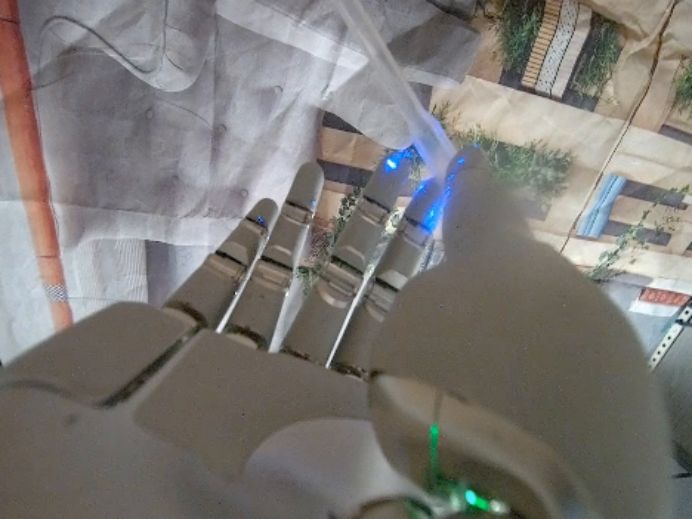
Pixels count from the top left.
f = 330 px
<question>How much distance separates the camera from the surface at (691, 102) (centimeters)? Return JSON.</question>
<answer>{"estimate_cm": 67.1}</answer>
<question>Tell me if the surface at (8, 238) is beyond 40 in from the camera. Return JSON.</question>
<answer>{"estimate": false}</answer>
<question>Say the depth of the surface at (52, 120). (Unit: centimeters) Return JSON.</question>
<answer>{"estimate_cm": 45.7}</answer>
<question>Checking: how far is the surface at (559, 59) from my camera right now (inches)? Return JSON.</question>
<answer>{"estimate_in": 22.6}</answer>
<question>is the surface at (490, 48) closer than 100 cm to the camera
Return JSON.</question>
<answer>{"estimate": true}</answer>
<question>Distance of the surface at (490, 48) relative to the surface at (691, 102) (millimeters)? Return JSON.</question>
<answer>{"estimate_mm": 438}</answer>
